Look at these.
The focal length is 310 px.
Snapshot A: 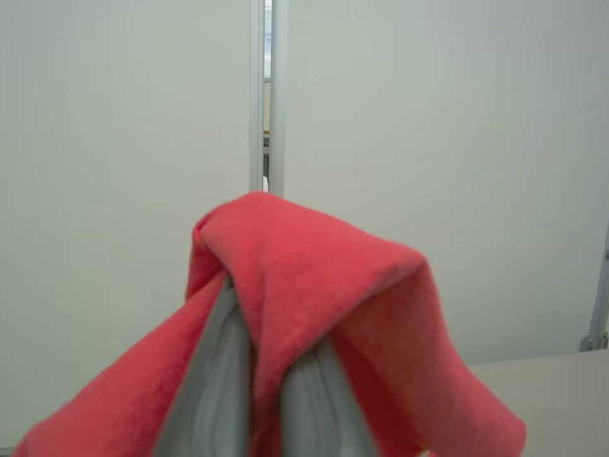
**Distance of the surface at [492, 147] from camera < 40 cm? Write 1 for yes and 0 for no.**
0

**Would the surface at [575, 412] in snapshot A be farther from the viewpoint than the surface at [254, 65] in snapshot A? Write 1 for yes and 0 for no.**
0

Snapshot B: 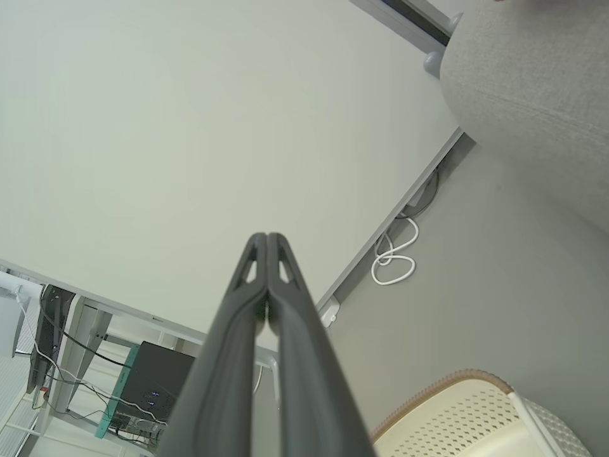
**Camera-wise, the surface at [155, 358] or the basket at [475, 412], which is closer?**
The basket at [475, 412].

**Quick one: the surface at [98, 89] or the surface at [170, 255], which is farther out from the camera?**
The surface at [170, 255].

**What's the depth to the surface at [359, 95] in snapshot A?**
71.5 cm.

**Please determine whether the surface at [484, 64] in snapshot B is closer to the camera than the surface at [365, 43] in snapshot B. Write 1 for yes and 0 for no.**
1

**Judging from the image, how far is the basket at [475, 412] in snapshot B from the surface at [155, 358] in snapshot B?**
222.6 cm.

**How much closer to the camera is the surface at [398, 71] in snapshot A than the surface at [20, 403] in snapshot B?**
153.2 cm.

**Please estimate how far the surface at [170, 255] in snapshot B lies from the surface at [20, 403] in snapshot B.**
282.2 cm.

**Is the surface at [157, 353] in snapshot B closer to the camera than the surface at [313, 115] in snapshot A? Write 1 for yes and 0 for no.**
0

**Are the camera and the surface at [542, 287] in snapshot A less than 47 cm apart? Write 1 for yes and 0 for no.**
0

